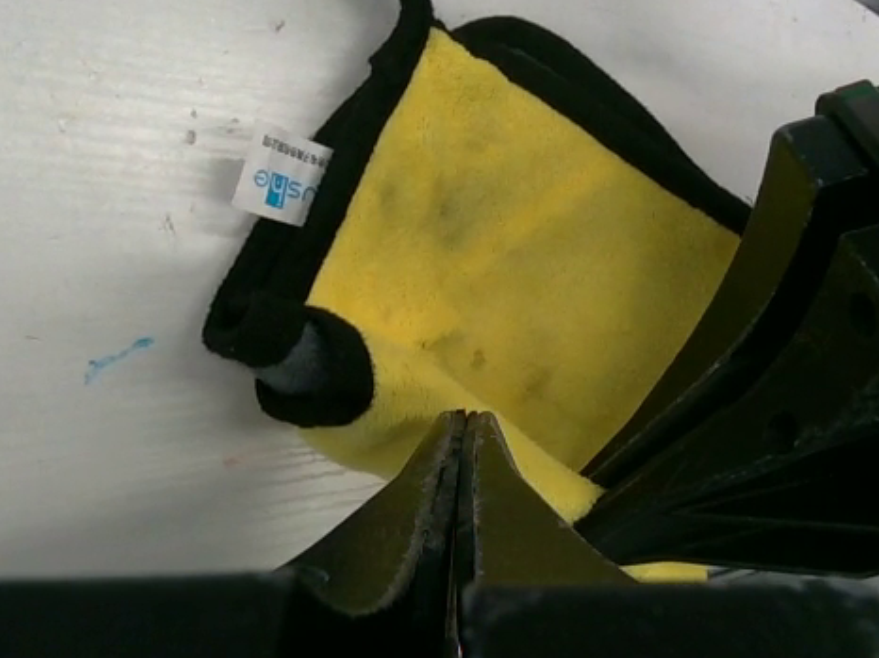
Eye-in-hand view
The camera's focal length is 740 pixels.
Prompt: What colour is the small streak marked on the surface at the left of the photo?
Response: Blue

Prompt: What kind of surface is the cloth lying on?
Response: It is lying on a white surface with some small marks and specks.

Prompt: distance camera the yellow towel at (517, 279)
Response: 21.4 cm

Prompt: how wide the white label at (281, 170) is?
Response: 1.8 cm

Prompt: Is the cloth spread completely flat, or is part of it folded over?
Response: Partly folded over

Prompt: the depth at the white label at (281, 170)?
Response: 17.7 cm

